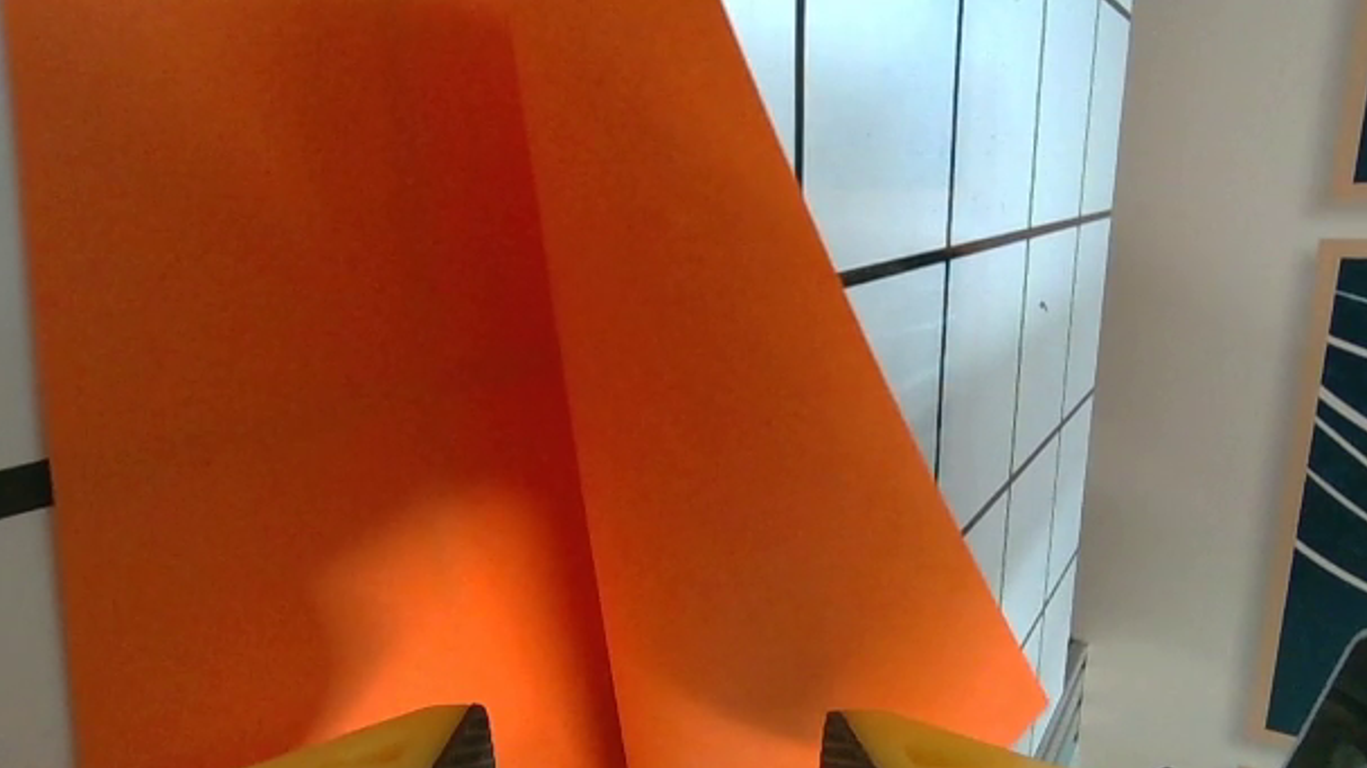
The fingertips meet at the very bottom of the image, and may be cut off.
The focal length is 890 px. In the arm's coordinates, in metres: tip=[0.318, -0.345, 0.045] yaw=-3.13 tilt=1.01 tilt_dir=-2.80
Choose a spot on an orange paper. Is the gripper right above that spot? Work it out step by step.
Orange paper: pixel (350, 181)
Going straight down, the gripper lands at: (431, 668)
Offset right in the image ~ -0.008 m
Offset up in the image ~ 0.059 m
Image right, in the arm's axes = (cos(yaw), sin(yaw)) = (cos(-3.13), sin(-3.13)) = (-1.000, -0.012)
Image up, in the arm's axes = (-sin(yaw), cos(yaw)) = (0.012, -1.000)
Move = offset right * image right + offset up * image up = -0.008 * (-1.000, -0.012) + 0.059 * (0.012, -1.000) = (0.009, -0.059) m
New position = tip + move = (0.318, -0.345) + (0.009, -0.059) = (0.327, -0.404) m
Distance to move = sqrt(0.009**2 + (-0.059)**2) = 0.060 m
Lined up (within 0.02 m)? 0.060 >= 0.02, so no
